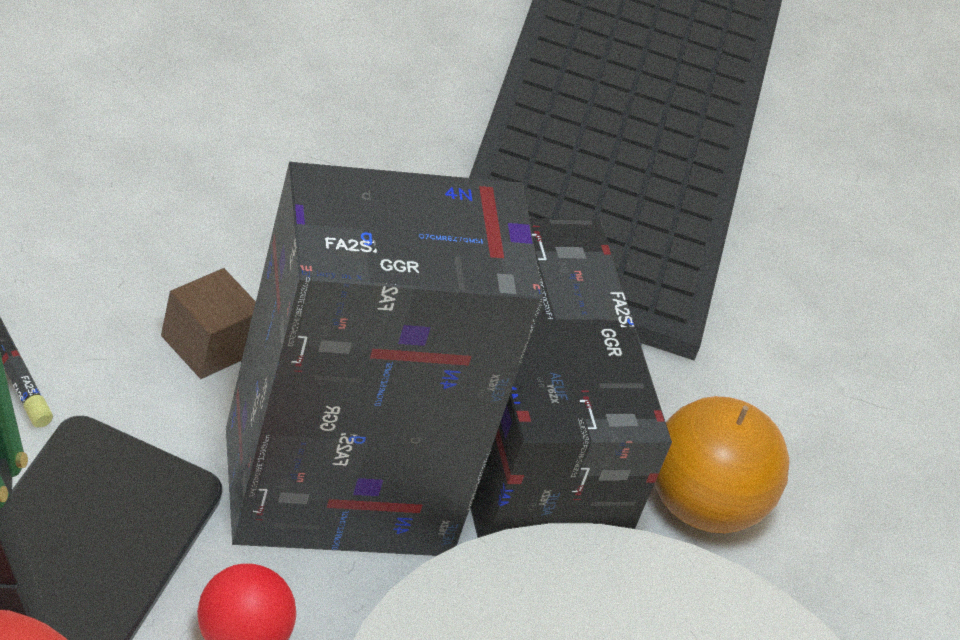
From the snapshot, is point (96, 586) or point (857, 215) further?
point (857, 215)

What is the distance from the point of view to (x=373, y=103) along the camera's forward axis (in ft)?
4.267

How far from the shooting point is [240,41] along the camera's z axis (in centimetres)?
131.0

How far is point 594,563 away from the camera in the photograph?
1100 millimetres

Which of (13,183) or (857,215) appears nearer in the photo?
(13,183)

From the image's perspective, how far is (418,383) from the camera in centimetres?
102.2

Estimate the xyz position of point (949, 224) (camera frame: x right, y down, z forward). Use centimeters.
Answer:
(24.4, -5.0, 133.8)

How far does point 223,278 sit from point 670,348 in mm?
219

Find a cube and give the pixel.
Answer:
[208, 322]

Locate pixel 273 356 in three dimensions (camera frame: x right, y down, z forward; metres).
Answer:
(-0.082, 0.014, 1.016)

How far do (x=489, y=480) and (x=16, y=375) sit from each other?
0.687 feet

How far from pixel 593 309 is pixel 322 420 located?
15.1 centimetres

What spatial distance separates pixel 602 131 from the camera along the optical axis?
130.0 centimetres

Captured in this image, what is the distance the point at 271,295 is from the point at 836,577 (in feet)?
0.976

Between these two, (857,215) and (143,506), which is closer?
(143,506)

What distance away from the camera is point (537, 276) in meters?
1.001

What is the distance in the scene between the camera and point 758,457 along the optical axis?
1.116 m

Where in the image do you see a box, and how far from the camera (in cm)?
(378, 359), 100.9 cm

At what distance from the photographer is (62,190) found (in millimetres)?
1207
